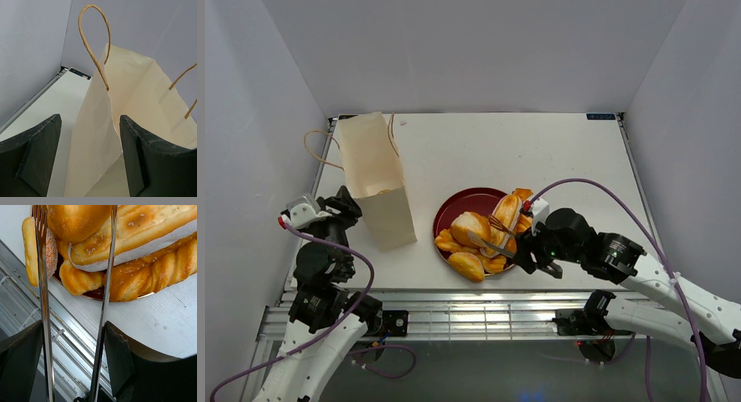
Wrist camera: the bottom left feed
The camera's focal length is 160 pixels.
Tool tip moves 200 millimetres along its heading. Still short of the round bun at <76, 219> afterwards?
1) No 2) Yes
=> 1
